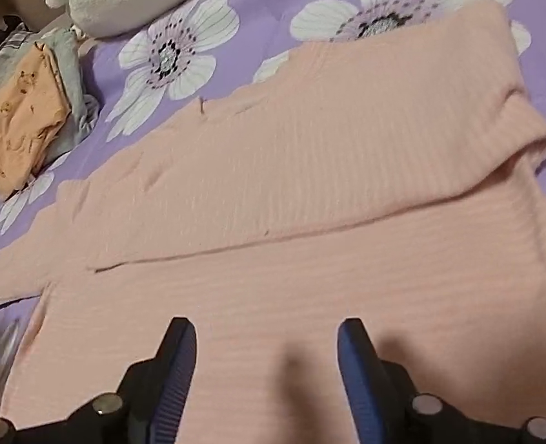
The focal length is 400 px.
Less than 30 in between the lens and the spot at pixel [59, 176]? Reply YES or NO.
YES
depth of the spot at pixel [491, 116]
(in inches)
6.0
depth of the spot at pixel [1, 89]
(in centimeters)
56.1
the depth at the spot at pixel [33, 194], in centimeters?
54.6
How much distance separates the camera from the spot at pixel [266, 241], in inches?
8.2
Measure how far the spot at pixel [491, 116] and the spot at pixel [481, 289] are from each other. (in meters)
0.078
